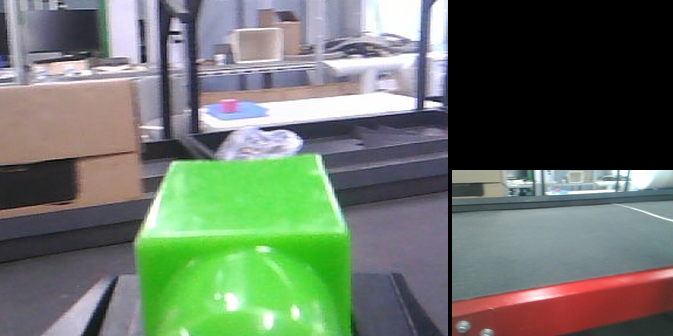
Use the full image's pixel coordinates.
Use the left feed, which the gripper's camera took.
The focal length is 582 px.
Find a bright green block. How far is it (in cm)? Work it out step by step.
Position in the image: (244, 232)
Edge pixels: (141, 306), (350, 304)
Span in the image = sqrt((350 - 141)^2 + (306 - 304)^2) = 209 px
Physical span ≈ 3.3 cm
Depth = focal length * physical span / span in the image = 582 * 3.3 / 209 = 9.2 cm
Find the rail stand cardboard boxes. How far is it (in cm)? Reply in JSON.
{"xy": [10, 156], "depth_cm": 92.3}
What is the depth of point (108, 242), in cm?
98.3
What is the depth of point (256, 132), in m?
1.854
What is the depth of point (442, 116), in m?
2.090
